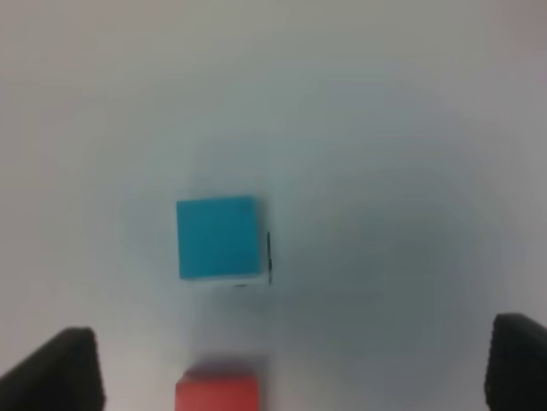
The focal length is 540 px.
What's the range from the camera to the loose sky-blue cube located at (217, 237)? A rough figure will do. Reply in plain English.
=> Somewhere near 271 mm.
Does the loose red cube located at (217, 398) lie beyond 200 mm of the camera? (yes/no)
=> Yes
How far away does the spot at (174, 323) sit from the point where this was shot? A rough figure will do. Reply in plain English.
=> About 296 mm from the camera.
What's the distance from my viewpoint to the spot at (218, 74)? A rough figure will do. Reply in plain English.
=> The camera is 329 mm from the spot at (218, 74).
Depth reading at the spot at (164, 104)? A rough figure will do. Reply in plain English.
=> I'd estimate 322 mm.
